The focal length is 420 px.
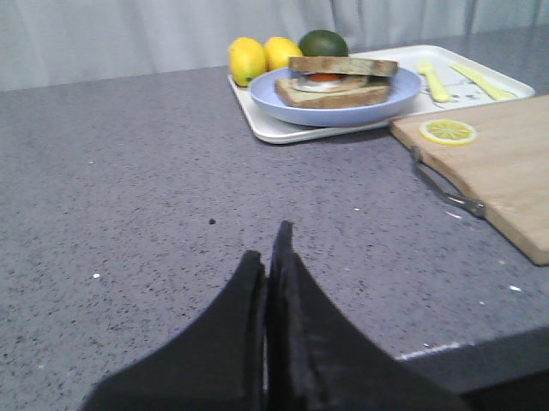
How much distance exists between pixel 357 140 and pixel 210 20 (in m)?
0.39

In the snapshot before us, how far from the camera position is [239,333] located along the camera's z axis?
7.6 cm

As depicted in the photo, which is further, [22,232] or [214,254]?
[22,232]

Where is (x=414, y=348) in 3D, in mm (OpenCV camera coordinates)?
(86, 100, 261)

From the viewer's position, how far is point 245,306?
0.290 feet

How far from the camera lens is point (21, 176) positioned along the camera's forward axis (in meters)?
0.47

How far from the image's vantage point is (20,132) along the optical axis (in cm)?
57.8

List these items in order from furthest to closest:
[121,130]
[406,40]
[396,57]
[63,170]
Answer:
[406,40]
[396,57]
[121,130]
[63,170]

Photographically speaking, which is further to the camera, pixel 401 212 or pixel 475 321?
pixel 401 212

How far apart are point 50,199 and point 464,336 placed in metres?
0.39

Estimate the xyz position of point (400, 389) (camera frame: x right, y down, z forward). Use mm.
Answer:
(18, 29, 61)

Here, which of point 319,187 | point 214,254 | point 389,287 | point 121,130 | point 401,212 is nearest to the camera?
point 389,287

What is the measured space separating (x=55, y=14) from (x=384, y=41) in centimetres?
58.5

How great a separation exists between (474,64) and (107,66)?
60.8 centimetres

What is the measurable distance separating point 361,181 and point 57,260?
28.3cm

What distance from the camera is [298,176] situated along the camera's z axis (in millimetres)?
439

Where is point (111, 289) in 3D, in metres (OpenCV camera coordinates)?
(-0.123, 0.078, 0.318)

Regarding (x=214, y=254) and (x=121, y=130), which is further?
(x=121, y=130)

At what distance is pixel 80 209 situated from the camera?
41.1 cm

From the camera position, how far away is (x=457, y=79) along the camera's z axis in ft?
2.10

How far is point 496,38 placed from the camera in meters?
0.83

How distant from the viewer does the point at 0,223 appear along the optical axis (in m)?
0.40

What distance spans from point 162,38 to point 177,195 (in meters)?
0.42
